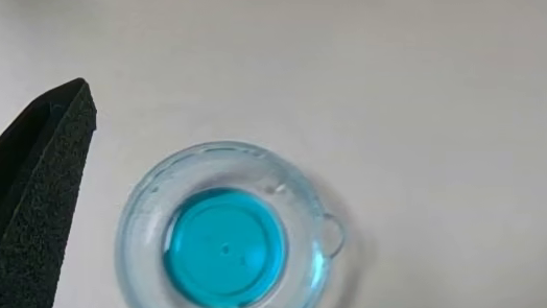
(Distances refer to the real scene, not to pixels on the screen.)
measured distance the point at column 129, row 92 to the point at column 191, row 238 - 78 mm
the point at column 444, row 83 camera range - 347 mm
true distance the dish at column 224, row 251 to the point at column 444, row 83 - 141 mm
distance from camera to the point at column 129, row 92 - 334 mm
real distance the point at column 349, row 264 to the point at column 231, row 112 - 94 mm
